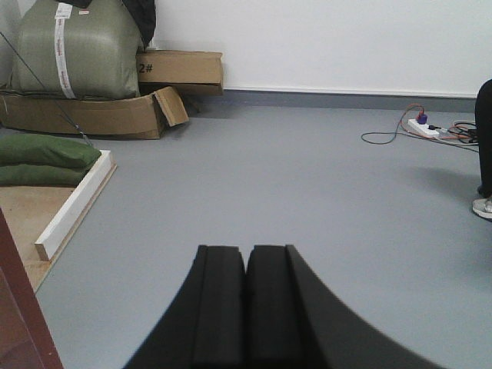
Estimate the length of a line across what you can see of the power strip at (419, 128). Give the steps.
Physical span ~ 19.0 cm
Edge pixels: (408, 123), (438, 136)
Span in the image = sqrt((438 - 408)**2 + (136 - 123)**2) = 33 px
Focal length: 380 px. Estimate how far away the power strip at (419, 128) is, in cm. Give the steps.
Distance from the camera = focal length * physical span / span in the image = 380 * 19.0 / 33 = 218.8 cm
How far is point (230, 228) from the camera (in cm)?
151.6
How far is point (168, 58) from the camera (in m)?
2.246
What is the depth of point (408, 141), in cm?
220.6
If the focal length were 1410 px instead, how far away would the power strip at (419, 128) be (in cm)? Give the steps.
Distance from the camera = focal length * physical span / span in the image = 1410 * 19.0 / 33 = 811.8 cm
